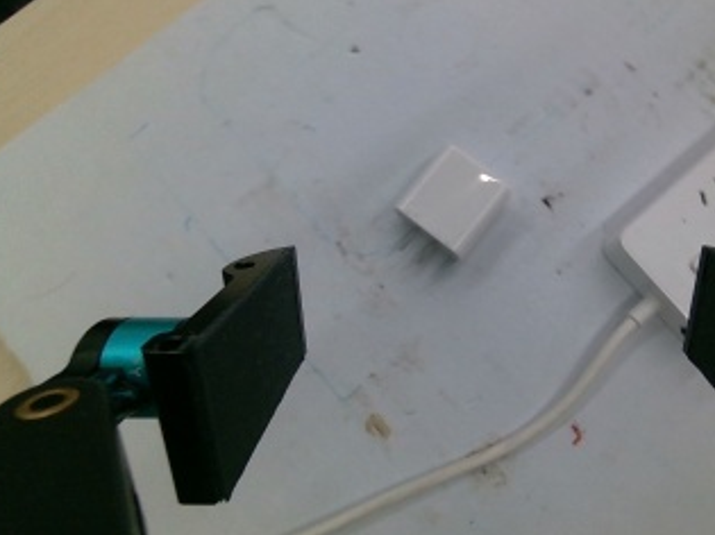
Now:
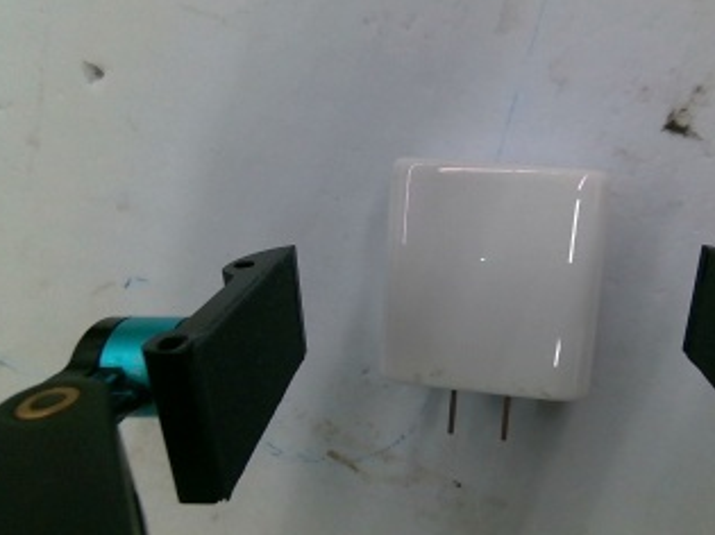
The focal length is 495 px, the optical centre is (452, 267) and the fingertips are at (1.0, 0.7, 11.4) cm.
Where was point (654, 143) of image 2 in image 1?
[535, 203]
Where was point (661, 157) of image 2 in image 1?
[535, 209]
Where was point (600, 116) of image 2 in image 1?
[522, 182]
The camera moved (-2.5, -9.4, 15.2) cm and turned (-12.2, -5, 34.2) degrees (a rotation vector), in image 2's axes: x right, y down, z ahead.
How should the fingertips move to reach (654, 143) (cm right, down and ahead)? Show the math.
Match in image 1: (535, 203)
Lens distortion: small
Corrected for the turn = (535, 203) rotated by (12.2, 5, -34.2) degrees = (497, 43)
Disparity in x = 497 - 654 = -157 px
Pixels from centre = 497 - 452 = 45 px
Depth = (focal length * move right - pixels from centre * move ahead) / disparity = (495 * (-2.5) - 45 * 15.2) / (-157) = (-1237.5 - 684) / (-157) = -1921.5 / (-157) = 12.2 cm
Right of the camera = (x - centre x) * depth / focal length = (654 - 452) * 12.2 / 495 = 5.0 cm
Down from the camera = (y - centre y) * depth / focal length = (143 - 267) * 12.2 / 495 = -3.1 cm
From the fingertips = (right, down, depth) - fingertips = (5.0, -3.1, 12.2) - (1.0, 0.7, 11.4) = (4.0, -3.8, 0.8) cm
If I closed now, would that point be between the fingertips? no
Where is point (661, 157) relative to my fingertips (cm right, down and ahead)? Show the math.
Match in image 1: (535, 209)
Lens distortion: small
Corrected for the turn = (535, 209) rotated by (12.2, 5, -34.2) degrees = (501, 49)
Disparity in x = 501 - 661 = -160 px
Pixels from centre = 501 - 452 = 49 px
Depth = (focal length * move right - pixels from centre * move ahead) / disparity = (495 * (-2.5) - 49 * 15.2) / (-160) = (-1237.5 - 744.8) / (-160) = -1982.3 / (-160) = 12.4 cm
Right of the camera = (x - centre x) * depth / focal length = (661 - 452) * 12.4 / 495 = 5.2 cm
Down from the camera = (y - centre y) * depth / focal length = (157 - 267) * 12.4 / 495 = -2.8 cm
From the fingertips = (right, down, depth) - fingertips = (5.2, -2.8, 12.4) - (1.0, 0.7, 11.4) = (4.2, -3.5, 1.0) cm
If I closed now, would that point be between the fingertips? no
